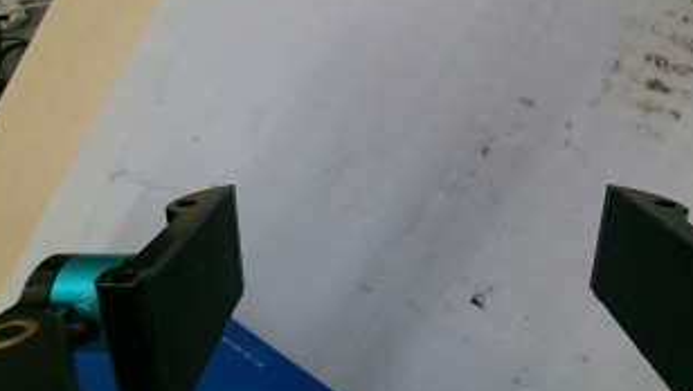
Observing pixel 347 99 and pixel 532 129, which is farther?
pixel 347 99

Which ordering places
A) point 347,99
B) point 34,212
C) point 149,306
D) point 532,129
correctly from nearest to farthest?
point 149,306, point 532,129, point 347,99, point 34,212

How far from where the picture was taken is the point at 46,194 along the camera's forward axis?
333 millimetres

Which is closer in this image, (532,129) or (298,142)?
(532,129)

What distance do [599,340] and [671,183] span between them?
8.3cm

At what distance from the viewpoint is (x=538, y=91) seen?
241mm

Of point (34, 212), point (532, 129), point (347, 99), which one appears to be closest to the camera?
point (532, 129)

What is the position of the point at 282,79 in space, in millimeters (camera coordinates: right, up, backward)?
(-35, 65, -278)

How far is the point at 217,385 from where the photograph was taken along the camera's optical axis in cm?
21.2

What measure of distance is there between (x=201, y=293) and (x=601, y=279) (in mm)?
86

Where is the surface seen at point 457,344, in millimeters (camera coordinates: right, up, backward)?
(57, -76, -245)

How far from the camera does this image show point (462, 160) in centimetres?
24.9

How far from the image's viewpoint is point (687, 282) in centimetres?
7.5

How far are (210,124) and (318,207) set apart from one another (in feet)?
0.269

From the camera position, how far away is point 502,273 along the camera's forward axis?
24.1cm

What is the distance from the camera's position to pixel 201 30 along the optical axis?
294 millimetres

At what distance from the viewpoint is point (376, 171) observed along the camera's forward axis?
0.856ft

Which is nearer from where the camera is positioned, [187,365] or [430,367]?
[187,365]

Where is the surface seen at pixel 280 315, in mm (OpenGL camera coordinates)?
(-36, -66, -271)

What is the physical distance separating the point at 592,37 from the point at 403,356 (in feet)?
0.616

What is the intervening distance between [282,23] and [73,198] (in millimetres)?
169

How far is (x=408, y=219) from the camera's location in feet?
0.836

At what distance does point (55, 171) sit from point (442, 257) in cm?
25.9
